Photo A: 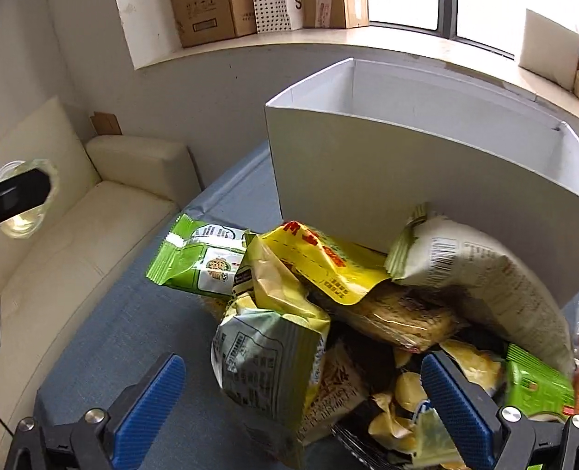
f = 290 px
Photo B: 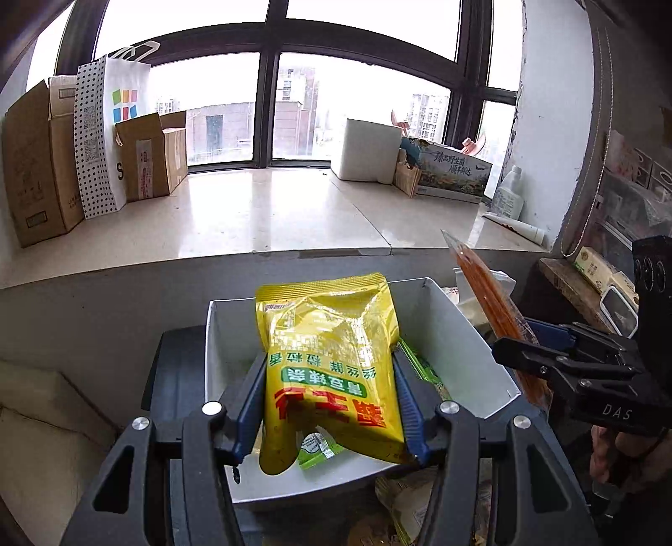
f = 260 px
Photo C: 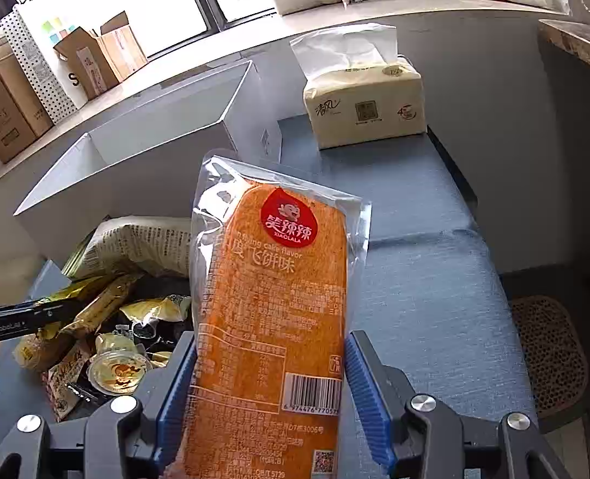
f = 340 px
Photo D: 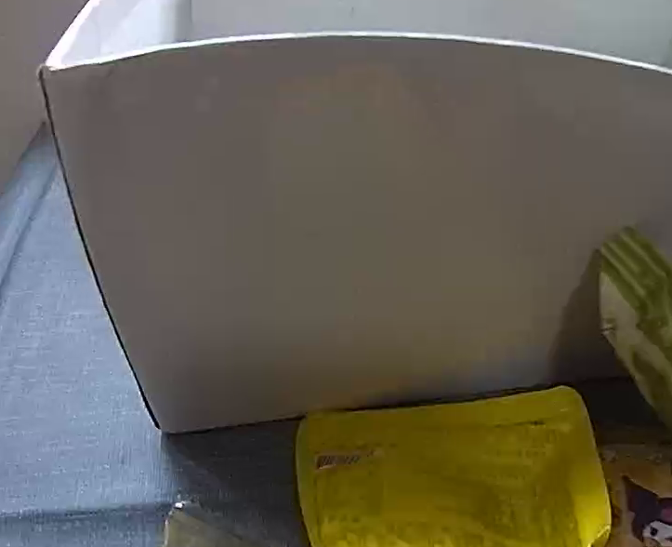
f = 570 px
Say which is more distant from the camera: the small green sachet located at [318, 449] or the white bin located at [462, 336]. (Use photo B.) the white bin
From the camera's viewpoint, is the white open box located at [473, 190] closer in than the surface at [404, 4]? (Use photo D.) yep
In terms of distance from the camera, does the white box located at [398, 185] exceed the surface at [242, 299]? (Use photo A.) yep
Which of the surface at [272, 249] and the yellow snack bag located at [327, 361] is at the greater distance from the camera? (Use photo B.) the surface at [272, 249]
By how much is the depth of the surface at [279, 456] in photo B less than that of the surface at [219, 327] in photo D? 59 millimetres
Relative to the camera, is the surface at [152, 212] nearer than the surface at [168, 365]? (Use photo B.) nope
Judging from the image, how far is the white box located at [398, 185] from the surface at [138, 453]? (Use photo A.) 202 millimetres
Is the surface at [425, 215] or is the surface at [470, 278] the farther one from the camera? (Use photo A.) the surface at [425, 215]
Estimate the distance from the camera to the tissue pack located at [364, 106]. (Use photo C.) 348 millimetres
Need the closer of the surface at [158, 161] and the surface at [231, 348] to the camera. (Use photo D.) the surface at [158, 161]
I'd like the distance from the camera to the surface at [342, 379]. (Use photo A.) 151 millimetres
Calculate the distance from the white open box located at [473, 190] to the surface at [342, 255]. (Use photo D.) 33 millimetres
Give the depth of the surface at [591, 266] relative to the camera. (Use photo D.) 144 millimetres
